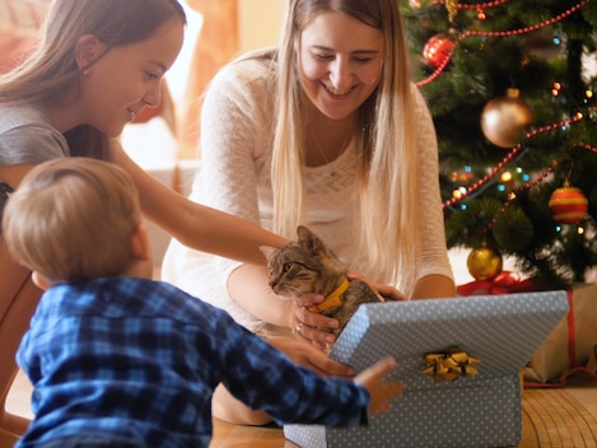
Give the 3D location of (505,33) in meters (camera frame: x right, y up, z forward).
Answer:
(0.53, 0.49, 2.46)

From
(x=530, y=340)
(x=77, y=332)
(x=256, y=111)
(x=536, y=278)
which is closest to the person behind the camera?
(x=77, y=332)

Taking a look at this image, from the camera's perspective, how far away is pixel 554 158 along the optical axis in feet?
7.95

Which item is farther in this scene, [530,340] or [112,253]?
[530,340]

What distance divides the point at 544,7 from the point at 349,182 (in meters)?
0.72

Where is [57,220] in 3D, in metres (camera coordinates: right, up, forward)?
(-0.28, 0.00, 1.10)

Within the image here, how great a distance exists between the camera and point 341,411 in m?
1.22

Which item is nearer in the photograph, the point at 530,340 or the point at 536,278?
the point at 530,340

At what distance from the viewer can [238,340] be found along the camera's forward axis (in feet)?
3.94

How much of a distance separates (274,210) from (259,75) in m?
0.30

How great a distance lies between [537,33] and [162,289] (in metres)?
1.71

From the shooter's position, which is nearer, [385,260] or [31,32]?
[385,260]

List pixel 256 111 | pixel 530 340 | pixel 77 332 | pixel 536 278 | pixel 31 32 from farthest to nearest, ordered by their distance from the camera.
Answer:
pixel 31 32 > pixel 536 278 > pixel 256 111 > pixel 530 340 > pixel 77 332

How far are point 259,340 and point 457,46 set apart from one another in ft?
4.74

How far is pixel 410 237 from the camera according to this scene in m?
2.02

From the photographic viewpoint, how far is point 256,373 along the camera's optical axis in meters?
1.19

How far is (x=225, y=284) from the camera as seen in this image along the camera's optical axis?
6.61 ft

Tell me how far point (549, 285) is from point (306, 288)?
0.96m

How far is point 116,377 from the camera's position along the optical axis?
1.10 m

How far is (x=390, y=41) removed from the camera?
1915 millimetres

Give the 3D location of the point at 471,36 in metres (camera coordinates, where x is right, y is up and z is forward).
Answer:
(0.45, 0.48, 2.46)

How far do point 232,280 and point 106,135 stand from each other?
0.43 metres

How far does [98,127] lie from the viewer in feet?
5.50
